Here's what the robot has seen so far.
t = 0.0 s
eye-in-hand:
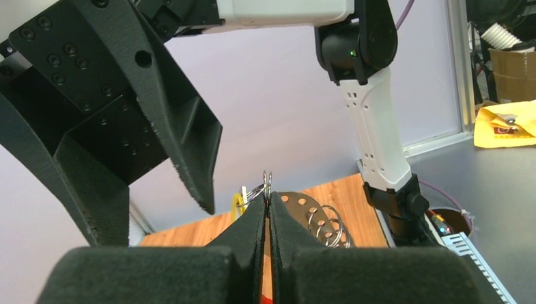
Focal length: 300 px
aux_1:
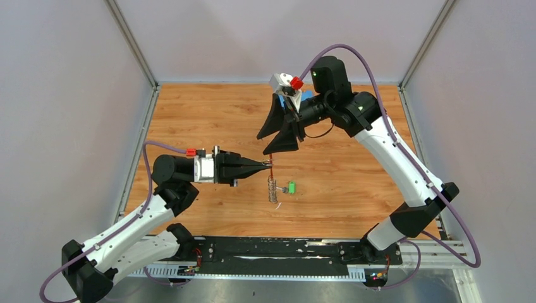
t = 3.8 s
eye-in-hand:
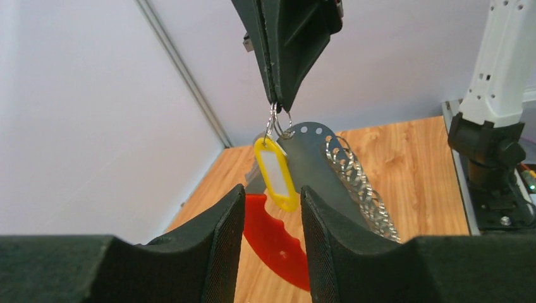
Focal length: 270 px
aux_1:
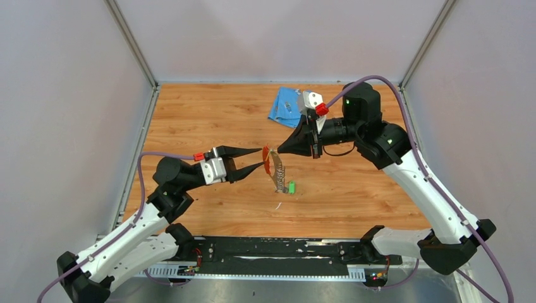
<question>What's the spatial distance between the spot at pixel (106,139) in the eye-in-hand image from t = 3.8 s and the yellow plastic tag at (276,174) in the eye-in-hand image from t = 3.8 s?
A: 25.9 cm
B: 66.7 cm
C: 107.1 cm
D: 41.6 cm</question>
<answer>B</answer>
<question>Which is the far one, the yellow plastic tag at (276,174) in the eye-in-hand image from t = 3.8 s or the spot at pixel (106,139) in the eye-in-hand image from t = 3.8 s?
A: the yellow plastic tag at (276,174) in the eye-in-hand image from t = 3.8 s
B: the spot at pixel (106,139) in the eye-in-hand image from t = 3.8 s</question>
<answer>B</answer>
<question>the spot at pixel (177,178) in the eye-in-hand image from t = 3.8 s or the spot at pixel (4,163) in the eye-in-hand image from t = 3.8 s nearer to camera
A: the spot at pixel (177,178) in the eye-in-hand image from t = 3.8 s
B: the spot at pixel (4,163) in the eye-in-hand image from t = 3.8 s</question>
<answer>B</answer>
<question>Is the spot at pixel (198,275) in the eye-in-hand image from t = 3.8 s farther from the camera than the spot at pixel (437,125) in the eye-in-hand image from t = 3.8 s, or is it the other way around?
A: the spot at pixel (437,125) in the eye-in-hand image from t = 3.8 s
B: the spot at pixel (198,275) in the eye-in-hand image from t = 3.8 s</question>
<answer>A</answer>
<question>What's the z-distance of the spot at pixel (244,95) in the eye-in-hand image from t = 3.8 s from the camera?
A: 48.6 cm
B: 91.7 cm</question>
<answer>B</answer>
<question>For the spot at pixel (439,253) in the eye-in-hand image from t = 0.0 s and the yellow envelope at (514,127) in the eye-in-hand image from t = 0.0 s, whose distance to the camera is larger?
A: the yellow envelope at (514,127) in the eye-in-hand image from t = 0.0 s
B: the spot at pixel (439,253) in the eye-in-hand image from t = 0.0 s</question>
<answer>A</answer>
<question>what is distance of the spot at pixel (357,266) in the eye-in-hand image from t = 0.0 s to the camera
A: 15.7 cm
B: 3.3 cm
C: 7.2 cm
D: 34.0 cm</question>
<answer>B</answer>
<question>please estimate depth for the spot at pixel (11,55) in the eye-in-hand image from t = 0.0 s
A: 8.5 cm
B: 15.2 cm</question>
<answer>B</answer>
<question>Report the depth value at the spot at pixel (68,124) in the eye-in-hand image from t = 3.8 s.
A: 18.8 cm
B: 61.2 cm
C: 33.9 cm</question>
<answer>B</answer>
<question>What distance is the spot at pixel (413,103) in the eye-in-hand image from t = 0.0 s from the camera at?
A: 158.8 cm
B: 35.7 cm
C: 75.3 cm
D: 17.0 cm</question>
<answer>C</answer>
